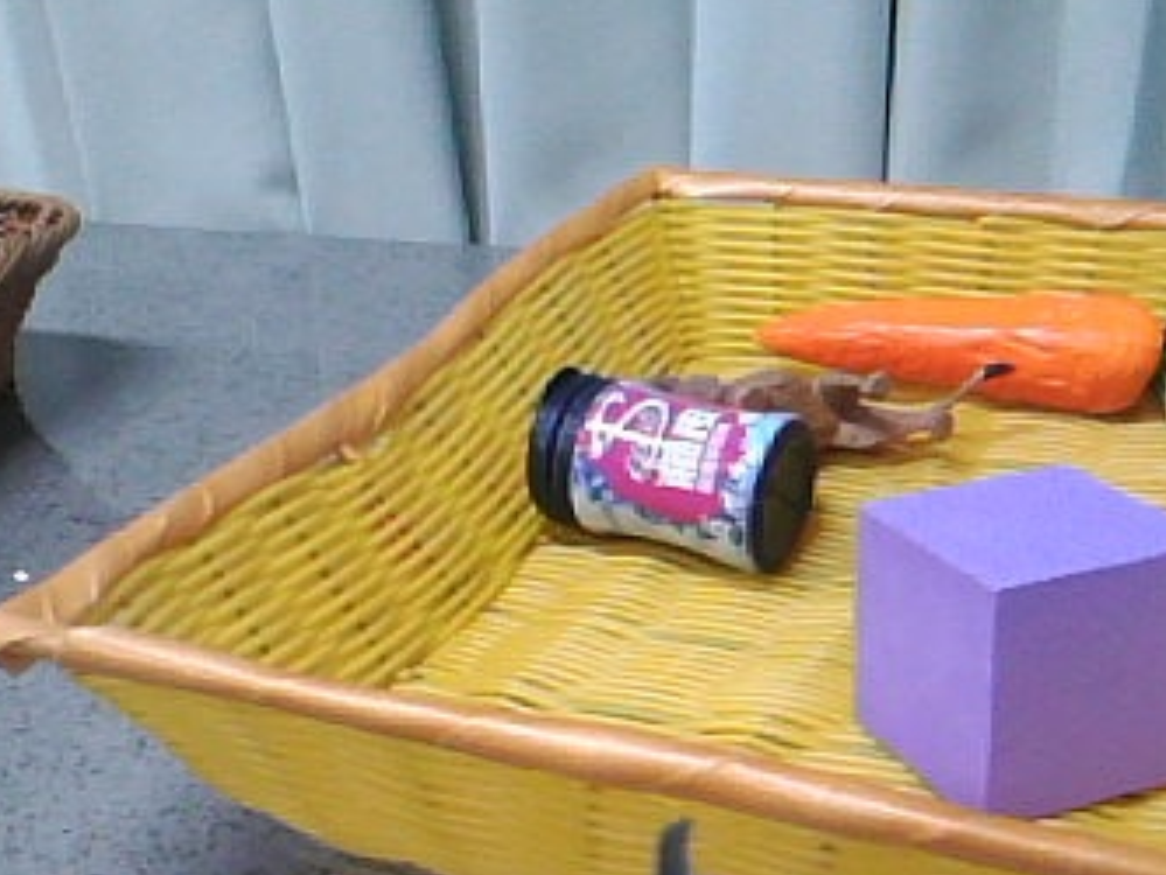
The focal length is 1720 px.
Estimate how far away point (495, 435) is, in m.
0.54
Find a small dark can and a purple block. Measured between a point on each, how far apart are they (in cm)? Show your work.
Small dark can: pixel (642, 460), depth ≈ 50.7 cm
Purple block: pixel (1031, 607), depth ≈ 37.2 cm
Offset in the image plane ≈ 9.0 cm
Depth offset = 50.7 − 37.2 = 13.5 cm
Total distance = √(offset in the image plane² + depth offset²) = √(9.0² + 13.5²) = 16.2 cm
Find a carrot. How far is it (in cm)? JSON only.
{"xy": [1080, 351], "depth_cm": 59.1}
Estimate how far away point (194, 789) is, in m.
0.44
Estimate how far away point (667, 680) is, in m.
0.47
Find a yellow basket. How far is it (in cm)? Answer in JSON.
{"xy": [477, 729], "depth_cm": 32.5}
